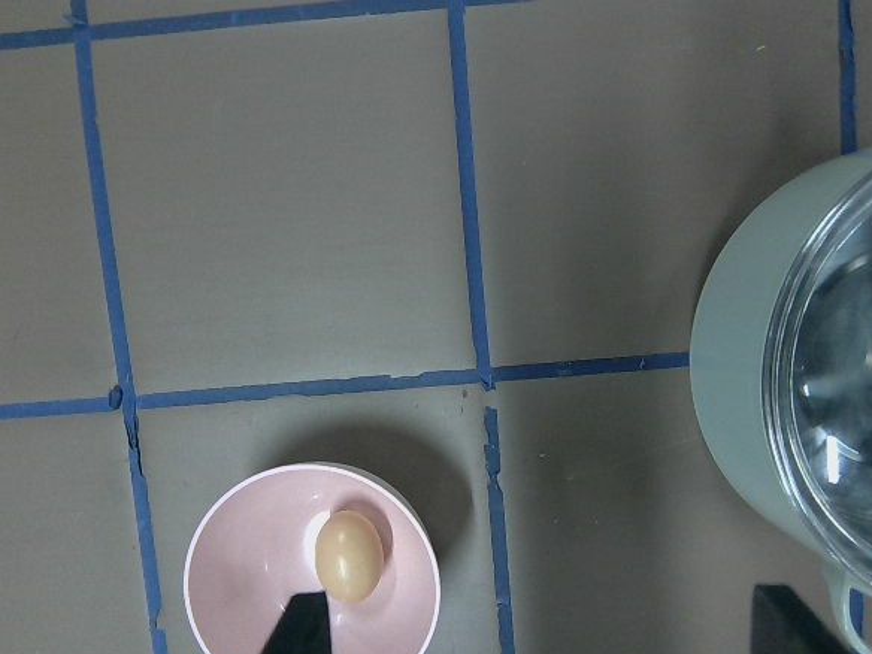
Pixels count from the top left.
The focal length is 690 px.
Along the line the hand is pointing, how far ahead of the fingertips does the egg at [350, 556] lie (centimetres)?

26.4 centimetres

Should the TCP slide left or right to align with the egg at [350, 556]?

Left

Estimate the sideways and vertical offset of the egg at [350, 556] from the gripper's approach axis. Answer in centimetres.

9.5 centimetres to the left / 9.3 centimetres down

